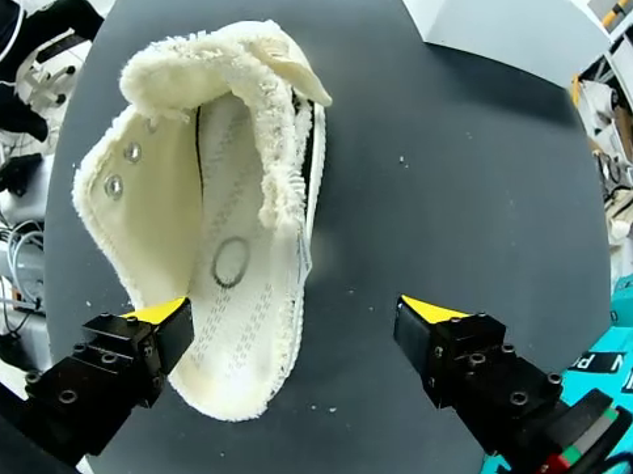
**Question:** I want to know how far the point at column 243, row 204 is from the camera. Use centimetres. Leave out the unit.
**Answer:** 17.2

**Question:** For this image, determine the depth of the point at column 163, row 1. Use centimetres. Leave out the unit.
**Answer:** 20.1

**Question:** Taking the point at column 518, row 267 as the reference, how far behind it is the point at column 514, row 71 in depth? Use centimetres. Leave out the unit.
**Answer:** 3.6

